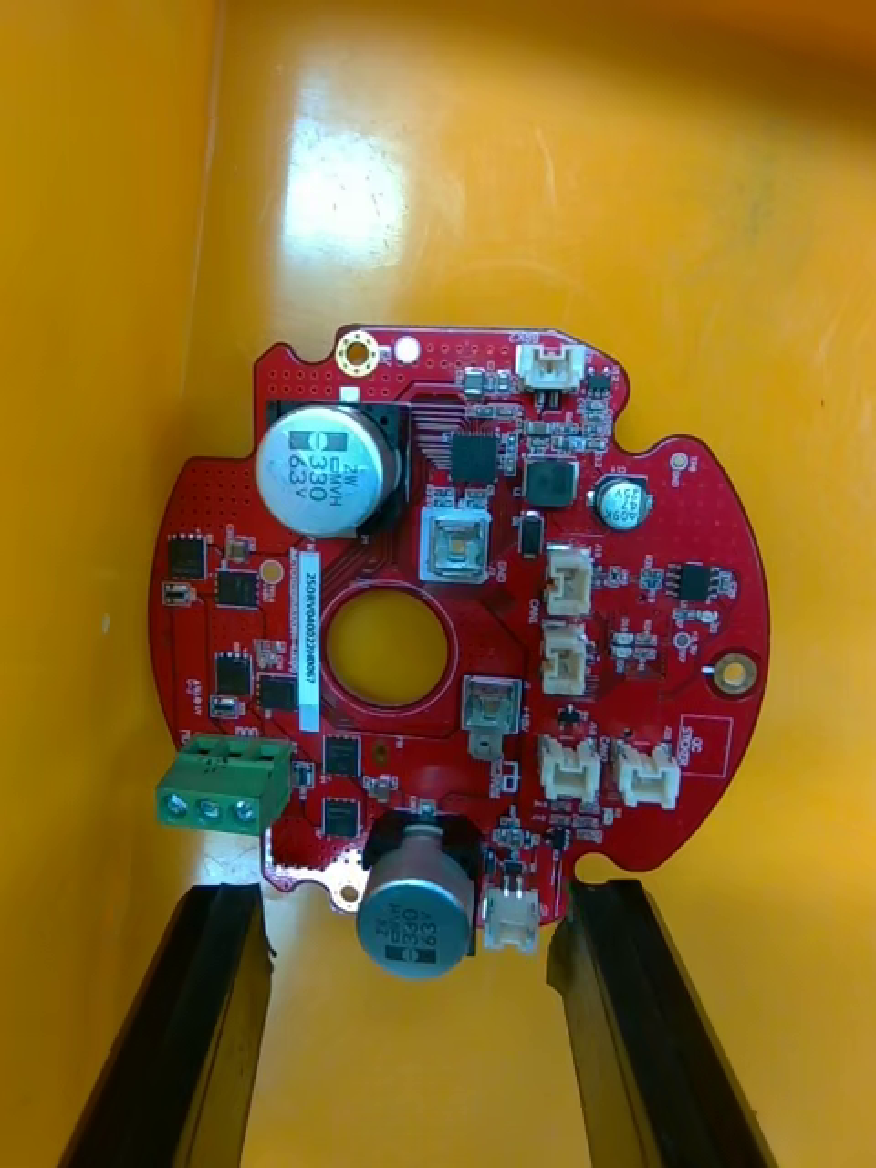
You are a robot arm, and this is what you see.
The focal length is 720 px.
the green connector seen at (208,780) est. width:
1.9 cm
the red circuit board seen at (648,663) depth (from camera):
10.2 cm
